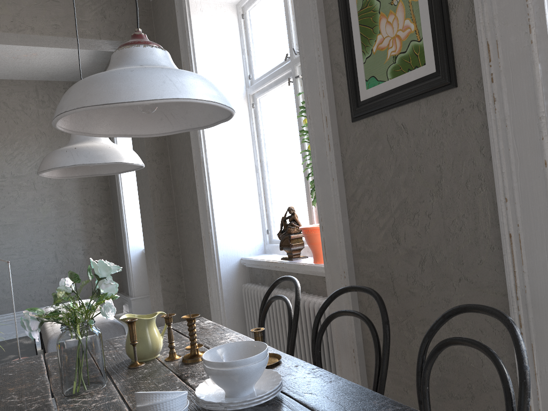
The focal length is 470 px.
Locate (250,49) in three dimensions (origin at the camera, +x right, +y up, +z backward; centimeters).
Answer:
(-32, 114, -347)

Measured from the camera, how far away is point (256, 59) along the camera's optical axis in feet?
11.4

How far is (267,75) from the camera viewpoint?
329 centimetres

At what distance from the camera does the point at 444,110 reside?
150 centimetres

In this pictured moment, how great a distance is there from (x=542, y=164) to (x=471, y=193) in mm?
264

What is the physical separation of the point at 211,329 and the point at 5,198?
5.23 meters

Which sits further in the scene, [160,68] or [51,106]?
[51,106]

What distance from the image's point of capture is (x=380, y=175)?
180 centimetres

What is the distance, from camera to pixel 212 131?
11.0 feet

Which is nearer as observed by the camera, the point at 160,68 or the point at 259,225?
the point at 160,68

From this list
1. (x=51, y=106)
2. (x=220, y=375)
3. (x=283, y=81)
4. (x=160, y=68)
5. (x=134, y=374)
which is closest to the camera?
(x=160, y=68)

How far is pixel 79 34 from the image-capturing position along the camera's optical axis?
3.81 metres

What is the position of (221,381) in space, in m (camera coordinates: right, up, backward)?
(-0.19, -0.45, -1.22)

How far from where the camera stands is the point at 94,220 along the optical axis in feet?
21.7

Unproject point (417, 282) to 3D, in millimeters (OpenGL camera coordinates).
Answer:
(438, -273, -1686)

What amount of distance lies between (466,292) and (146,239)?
3.39m

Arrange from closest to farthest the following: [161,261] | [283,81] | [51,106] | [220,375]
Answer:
[220,375], [283,81], [161,261], [51,106]

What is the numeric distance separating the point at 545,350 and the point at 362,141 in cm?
97

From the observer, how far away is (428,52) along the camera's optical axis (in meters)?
1.52

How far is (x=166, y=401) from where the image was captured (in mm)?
1091

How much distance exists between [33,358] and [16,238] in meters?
4.86

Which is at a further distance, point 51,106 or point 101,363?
point 51,106

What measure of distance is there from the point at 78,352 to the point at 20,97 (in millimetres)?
5944
